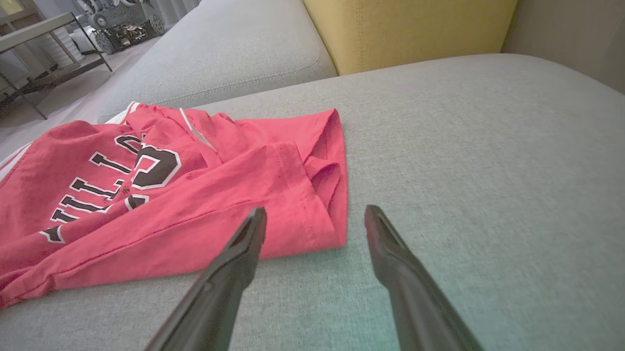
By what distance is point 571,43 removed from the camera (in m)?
0.368

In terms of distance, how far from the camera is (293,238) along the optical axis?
14.8 centimetres

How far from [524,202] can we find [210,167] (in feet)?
0.763

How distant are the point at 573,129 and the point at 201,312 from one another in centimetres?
31.0

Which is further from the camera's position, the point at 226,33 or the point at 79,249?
the point at 226,33

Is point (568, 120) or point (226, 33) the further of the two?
point (226, 33)

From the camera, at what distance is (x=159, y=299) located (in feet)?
0.500

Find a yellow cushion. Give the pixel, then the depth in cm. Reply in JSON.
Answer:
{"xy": [405, 26], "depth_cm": 42.7}

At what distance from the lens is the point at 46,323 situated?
152 mm

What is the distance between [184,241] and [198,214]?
0.82 inches

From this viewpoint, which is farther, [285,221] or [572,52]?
[572,52]

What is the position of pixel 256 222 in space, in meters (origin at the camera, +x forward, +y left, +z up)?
(0.095, 0.022, -0.018)

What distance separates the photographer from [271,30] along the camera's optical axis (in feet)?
2.125

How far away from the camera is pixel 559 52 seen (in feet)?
1.273

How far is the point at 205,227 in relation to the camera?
16.1 cm

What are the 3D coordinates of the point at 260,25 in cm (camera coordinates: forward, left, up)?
(68.9, 14.0, 40.7)

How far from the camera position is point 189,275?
0.527ft

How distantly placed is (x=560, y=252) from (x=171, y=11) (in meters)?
3.981
